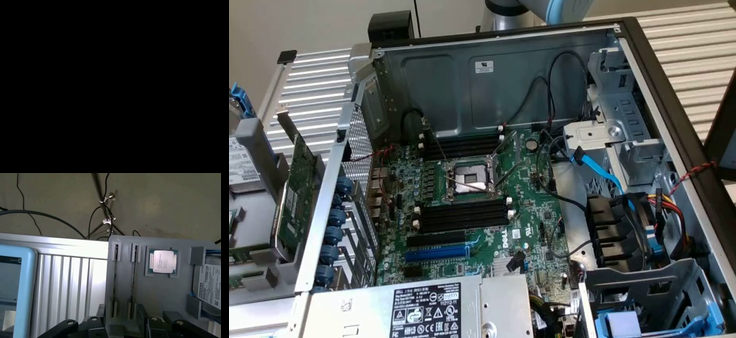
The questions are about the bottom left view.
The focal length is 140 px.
**Question:** depth of pixel column 60, row 231
Use cm. Number only.
**Answer:** 112.7

**Question:** In this photo, does the CPU chip at column 162, row 262 lie less than 37 cm from the point the shot was taken from? Answer yes or no.
**Answer:** yes

**Question:** Work out whether the light-blue tablet at column 14, row 290 or the hard drive at column 209, row 286 is the more distant one.
**Answer:** light-blue tablet

**Question:** I'm checking: the grey holder at column 155, row 300 further than 40 cm from the camera? Answer yes or no.
**Answer:** no

**Question:** How far off is the ram at column 114, row 279 from whoever took this picture, in cm? Number only.
**Answer:** 26.7

**Question:** What's the camera depth reading for pixel column 172, row 186, in cm? Number only.
**Answer:** 110.2

**Question:** What depth would a depth sensor at the camera report for pixel column 136, row 222, in cm? Number only.
**Answer:** 111.0

**Question:** Need to know how much deeper pixel column 212, row 190 is than pixel column 8, row 291. Use cm. Number only.
**Answer:** 84.4

